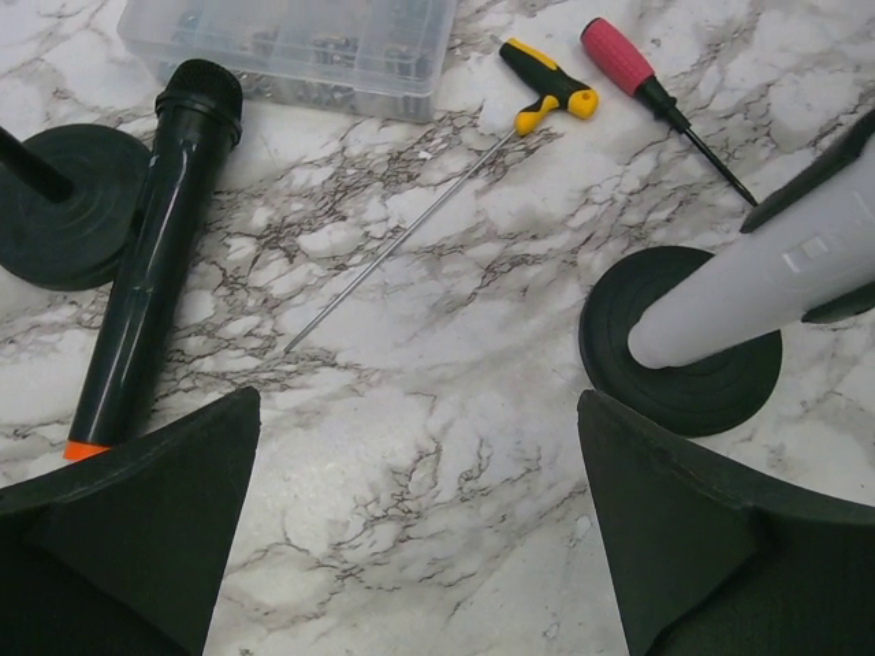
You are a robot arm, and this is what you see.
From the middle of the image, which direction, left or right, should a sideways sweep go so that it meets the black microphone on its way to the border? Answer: Left
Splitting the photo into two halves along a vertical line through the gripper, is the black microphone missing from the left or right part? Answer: Right
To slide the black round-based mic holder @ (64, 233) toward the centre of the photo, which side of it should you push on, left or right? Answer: Left
